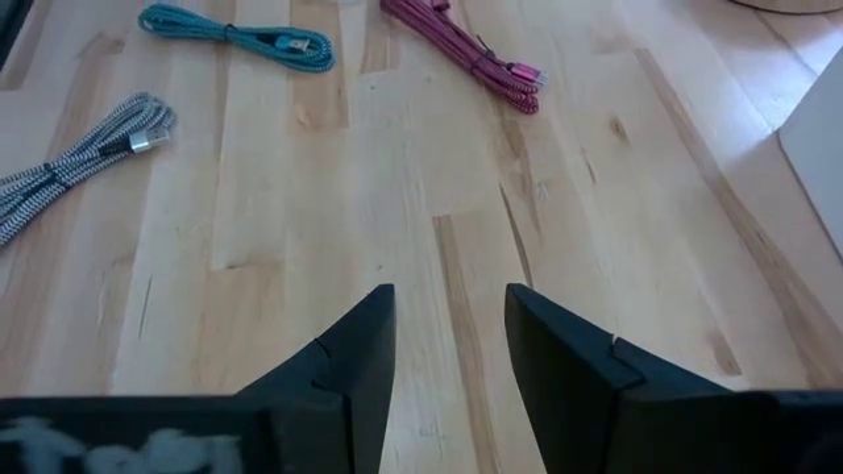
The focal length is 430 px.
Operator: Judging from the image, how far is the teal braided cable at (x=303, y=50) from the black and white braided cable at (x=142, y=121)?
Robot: 12 cm
